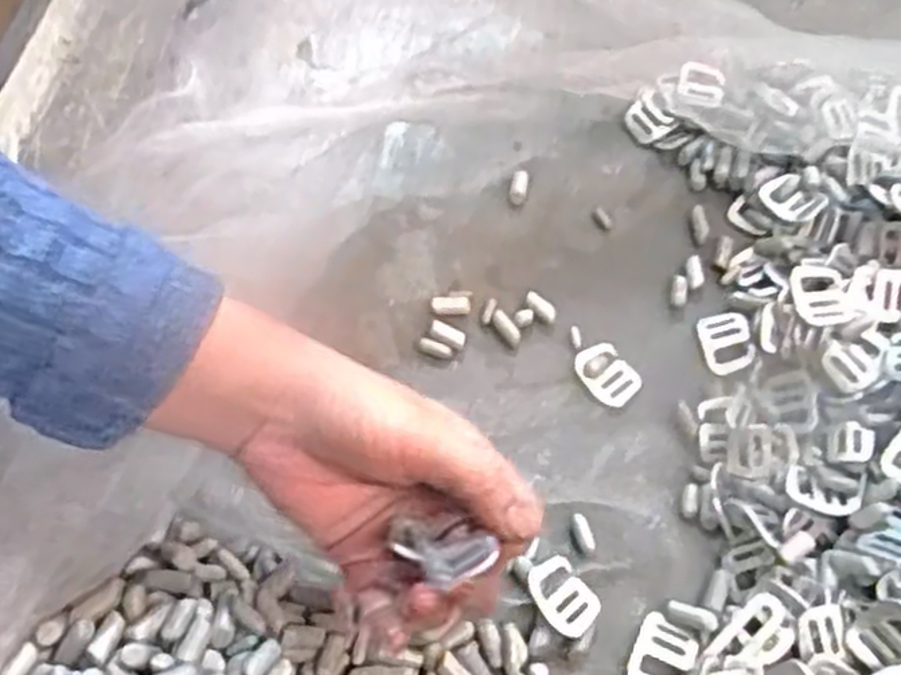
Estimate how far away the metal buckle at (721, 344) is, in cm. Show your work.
Edges: (718, 314), (734, 373)
Real span ≈ 3.2 cm
Apparent span = √((734 - 718)² + (373 - 314)²) = 61 px
Focal length ≈ 920 px
Distance from the camera = focal length × real span / apparent span = 920 × 3.2 / 61 = 48.3 cm
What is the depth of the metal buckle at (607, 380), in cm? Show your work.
Edges: (582, 349), (629, 401)
Real span ≈ 3.6 cm
Apparent span = √((629 - 582)² + (401 - 349)²) = 70 px
Distance from the camera = focal length × real span / apparent span = 920 × 3.6 / 70 = 47.3 cm
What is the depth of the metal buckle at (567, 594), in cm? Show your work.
Edges: (535, 564), (588, 630)
Real span ≈ 3.7 cm
Apparent span = √((588 - 535)² + (630 - 564)²) = 85 px
Distance from the camera = focal length × real span / apparent span = 920 × 3.7 / 85 = 40.0 cm
